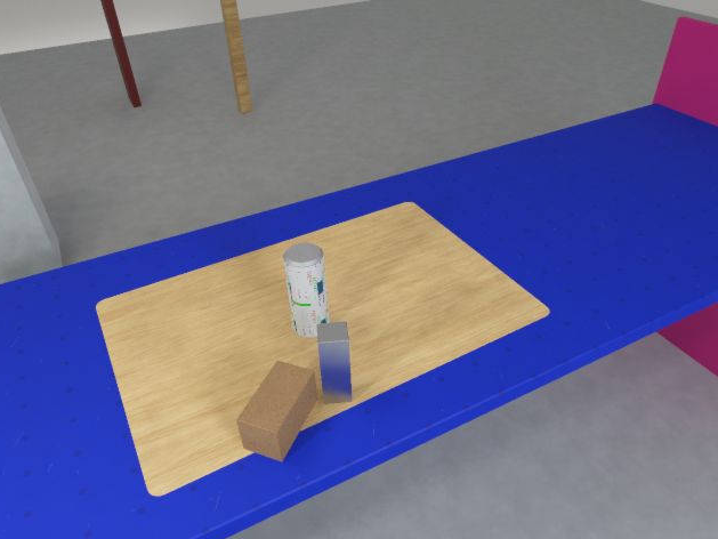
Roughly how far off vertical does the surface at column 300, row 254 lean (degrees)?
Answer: Roughly 90 degrees.
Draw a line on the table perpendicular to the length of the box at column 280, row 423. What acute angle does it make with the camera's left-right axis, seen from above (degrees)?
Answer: Roughly 23 degrees.
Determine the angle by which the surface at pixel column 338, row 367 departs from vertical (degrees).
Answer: Roughly 0 degrees.
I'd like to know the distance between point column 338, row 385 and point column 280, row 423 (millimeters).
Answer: Roughly 95 millimeters.
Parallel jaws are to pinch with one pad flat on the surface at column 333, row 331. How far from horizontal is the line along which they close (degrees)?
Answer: Roughly 90 degrees.
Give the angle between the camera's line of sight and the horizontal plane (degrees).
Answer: Roughly 37 degrees.
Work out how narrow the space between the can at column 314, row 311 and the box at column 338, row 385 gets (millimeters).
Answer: Roughly 85 millimeters.
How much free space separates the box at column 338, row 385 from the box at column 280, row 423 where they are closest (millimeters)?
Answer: Roughly 8 millimeters.
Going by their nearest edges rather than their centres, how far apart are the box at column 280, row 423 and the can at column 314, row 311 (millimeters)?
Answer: Roughly 93 millimeters.
